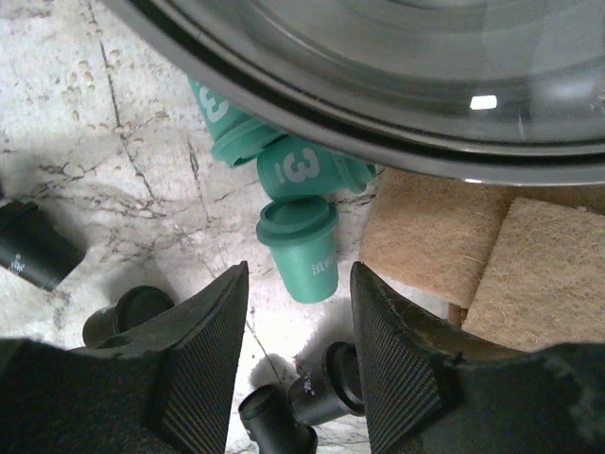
[request] Along the viewing direction, how far away is the surface at (159, 436)? Roughly is fine. Spell it out.
[reply] seven centimetres
[request] Depth reading at the surface at (343, 391)? Roughly is fine. Spell it out.
[reply] seventeen centimetres
[request] how far is it the surface at (321, 307) to the surface at (343, 391)
Roughly is fine. Spell it out.
[reply] four centimetres
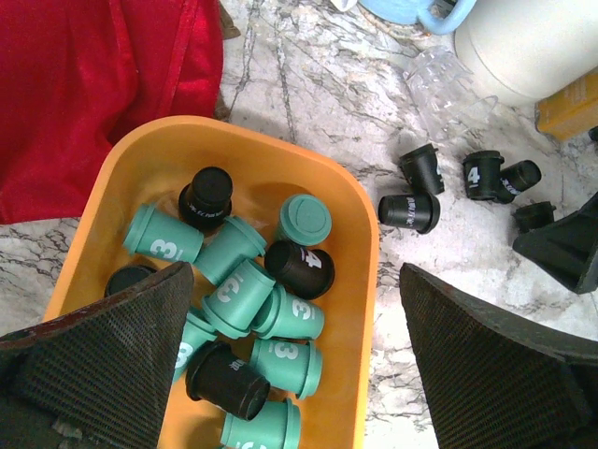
[request] Along the viewing direction, how far away is the surface at (390, 405)? Roughly is fine. Spell it out.
[reply] twenty-seven centimetres
[request] Depth reading at the surface at (36, 148)? Roughly is fine. Spell it out.
[reply] twenty-two centimetres
[request] how far is it the surface at (29, 249) to the surface at (390, 405)
Roughly is fine. Spell it out.
[reply] twenty-seven centimetres
